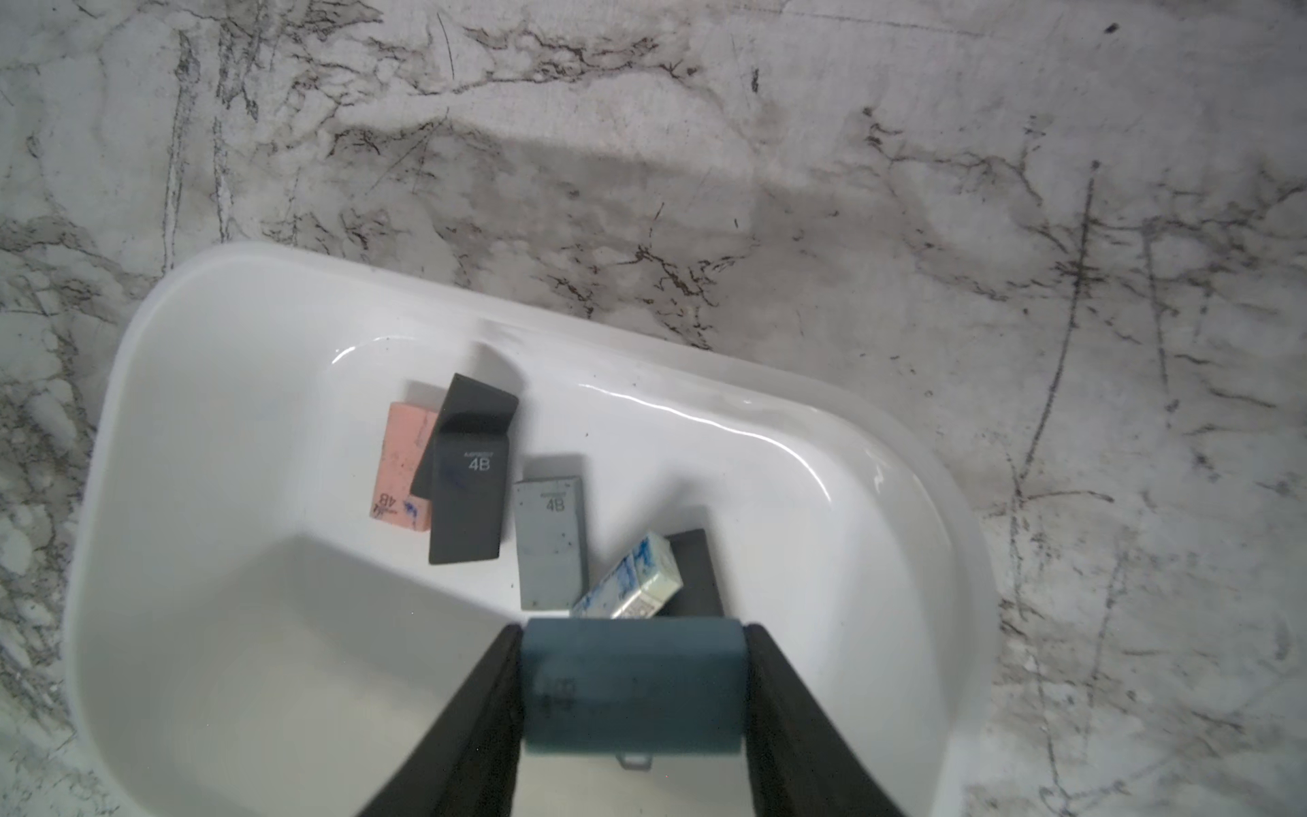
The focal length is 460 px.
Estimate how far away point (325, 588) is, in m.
0.198
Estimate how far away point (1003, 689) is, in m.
0.154
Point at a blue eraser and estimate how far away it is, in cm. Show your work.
Pixel: (628, 685)
Endpoints: (522, 685), (747, 685)
Apparent span = 747 - 522 = 225 px
Actual span: about 4.0 cm
Depth = focal length * actual span / apparent span = 460 * 4.0 / 225 = 8.2 cm
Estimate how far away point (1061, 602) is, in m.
0.151
